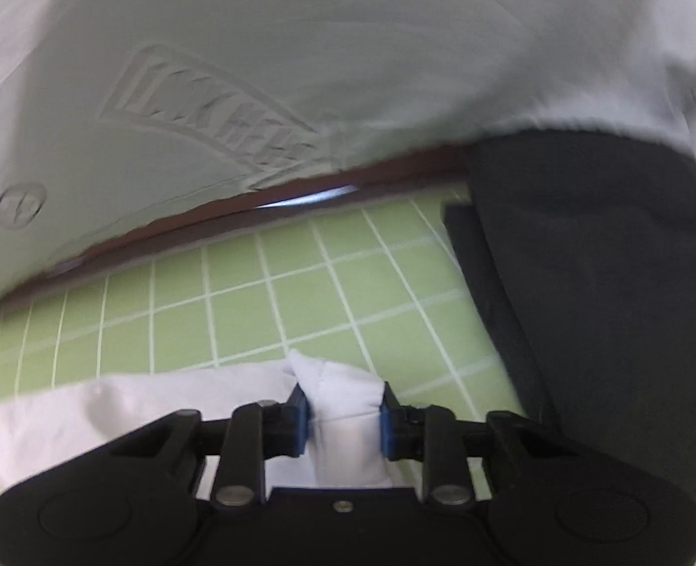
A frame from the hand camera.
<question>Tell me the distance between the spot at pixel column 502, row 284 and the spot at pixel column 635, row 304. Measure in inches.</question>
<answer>2.9 inches.</answer>
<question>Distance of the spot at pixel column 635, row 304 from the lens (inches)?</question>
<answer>5.7 inches.</answer>
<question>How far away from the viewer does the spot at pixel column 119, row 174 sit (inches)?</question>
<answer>6.5 inches.</answer>
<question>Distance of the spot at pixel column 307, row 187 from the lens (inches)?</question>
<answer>9.3 inches.</answer>
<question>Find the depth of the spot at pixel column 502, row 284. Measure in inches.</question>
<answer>6.9 inches.</answer>
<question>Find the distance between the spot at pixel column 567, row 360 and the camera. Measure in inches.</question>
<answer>5.3 inches.</answer>
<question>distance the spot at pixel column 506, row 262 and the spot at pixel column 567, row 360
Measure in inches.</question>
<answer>2.3 inches.</answer>
